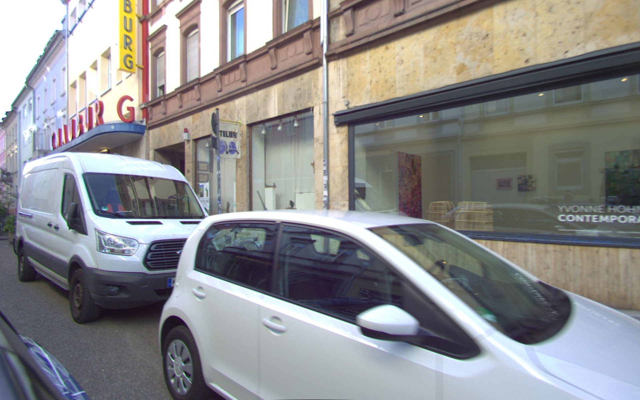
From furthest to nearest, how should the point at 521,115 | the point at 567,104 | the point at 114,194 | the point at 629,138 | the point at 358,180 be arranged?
1. the point at 521,115
2. the point at 567,104
3. the point at 629,138
4. the point at 358,180
5. the point at 114,194

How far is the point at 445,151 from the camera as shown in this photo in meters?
10.6

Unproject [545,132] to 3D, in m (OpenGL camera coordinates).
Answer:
(6.15, 1.73, -8.87)

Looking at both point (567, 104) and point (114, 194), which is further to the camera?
point (567, 104)

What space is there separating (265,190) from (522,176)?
7183 mm

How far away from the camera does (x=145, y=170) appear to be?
558 centimetres

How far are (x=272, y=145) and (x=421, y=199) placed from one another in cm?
448

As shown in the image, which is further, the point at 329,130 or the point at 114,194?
the point at 329,130

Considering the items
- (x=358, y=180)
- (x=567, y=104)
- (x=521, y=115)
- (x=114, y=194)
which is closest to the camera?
(x=114, y=194)

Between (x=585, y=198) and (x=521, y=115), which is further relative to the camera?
(x=521, y=115)

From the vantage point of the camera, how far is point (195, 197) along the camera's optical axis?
5.89 meters

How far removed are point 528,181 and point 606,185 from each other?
1640mm

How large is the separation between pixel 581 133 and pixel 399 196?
4804 mm

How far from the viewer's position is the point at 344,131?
6.68 meters

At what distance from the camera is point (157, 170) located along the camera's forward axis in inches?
227

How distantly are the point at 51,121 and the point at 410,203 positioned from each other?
2812 centimetres

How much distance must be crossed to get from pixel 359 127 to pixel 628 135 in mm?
6473

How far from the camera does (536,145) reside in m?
9.01

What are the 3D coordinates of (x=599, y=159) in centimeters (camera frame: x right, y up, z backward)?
(694, 94, -813)

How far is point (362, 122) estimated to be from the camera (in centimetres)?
645

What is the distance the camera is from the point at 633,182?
774cm

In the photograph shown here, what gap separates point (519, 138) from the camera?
30.5 feet

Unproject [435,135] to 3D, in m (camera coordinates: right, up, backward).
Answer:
(3.78, 1.92, -10.42)
